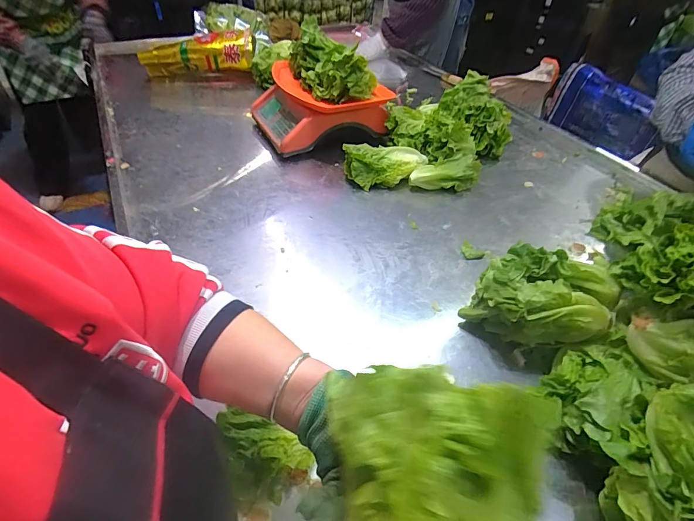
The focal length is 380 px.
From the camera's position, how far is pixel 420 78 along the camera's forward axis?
4.859 feet

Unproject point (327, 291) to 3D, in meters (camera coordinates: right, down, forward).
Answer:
(-0.031, 0.051, 0.614)

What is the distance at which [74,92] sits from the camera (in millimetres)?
1680

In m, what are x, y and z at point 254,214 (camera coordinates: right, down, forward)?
(-0.180, -0.089, 0.740)

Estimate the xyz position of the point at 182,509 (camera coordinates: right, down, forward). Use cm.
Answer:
(-8.9, 13.4, 20.6)

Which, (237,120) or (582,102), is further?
(582,102)

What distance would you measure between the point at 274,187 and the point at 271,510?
1.966ft

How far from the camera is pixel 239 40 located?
114.3cm

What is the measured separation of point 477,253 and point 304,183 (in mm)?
393

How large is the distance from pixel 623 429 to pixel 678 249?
0.200 m

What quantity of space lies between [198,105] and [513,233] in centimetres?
97.3

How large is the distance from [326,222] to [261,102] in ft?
1.542

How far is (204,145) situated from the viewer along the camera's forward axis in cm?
91.7

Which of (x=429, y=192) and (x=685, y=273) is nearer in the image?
(x=685, y=273)

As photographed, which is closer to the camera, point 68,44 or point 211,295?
point 211,295

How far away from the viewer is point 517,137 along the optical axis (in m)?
1.054

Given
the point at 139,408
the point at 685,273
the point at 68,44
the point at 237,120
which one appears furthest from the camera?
the point at 68,44

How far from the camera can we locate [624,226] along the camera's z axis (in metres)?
0.743

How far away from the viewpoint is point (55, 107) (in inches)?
68.27

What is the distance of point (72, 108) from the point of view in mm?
1736

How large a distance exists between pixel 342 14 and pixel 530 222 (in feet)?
6.811

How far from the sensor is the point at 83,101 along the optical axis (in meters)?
1.708

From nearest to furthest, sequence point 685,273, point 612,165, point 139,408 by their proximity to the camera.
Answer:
point 139,408, point 685,273, point 612,165
